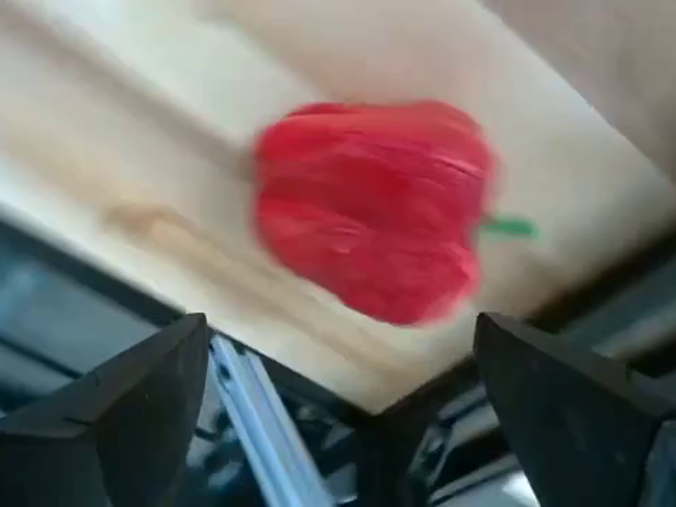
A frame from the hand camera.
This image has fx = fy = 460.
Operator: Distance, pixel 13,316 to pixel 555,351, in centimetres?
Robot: 26.7 centimetres
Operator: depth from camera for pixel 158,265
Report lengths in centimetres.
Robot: 21.7 centimetres
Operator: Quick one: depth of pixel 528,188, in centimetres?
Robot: 18.3 centimetres
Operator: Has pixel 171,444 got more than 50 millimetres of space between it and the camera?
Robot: yep
